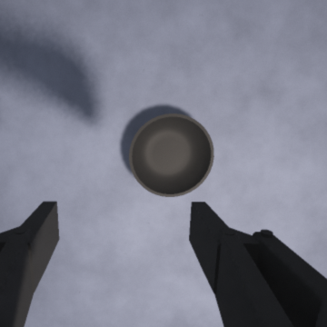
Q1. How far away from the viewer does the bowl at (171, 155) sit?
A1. about 29.7 cm

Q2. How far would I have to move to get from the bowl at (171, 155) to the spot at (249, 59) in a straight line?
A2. about 12.3 cm

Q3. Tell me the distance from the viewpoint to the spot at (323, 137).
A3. about 32.2 cm

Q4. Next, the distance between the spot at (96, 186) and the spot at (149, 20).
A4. about 17.7 cm

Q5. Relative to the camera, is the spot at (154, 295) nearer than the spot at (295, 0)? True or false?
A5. false

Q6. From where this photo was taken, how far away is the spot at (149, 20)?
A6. about 27.0 cm

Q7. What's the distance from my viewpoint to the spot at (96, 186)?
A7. about 29.6 cm

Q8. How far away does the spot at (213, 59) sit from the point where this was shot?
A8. about 28.8 cm

